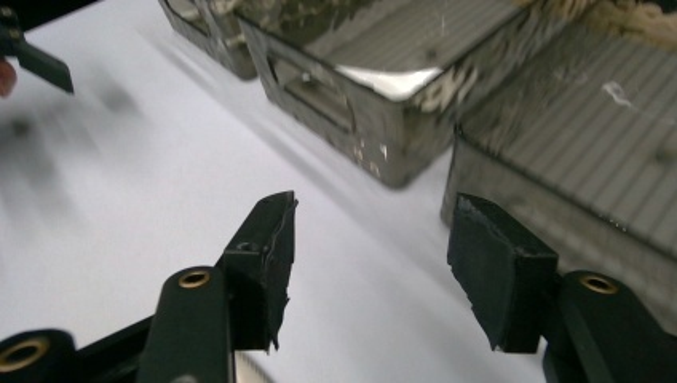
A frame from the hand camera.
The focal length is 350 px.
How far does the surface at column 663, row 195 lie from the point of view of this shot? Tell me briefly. Maybe 0.200 m.
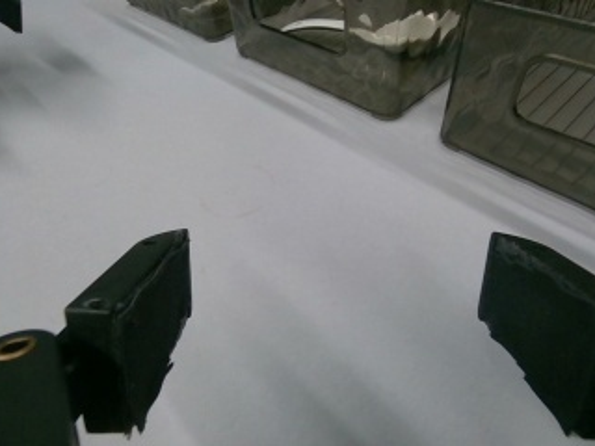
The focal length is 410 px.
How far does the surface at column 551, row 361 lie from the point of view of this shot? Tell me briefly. Maybe 0.075 m.
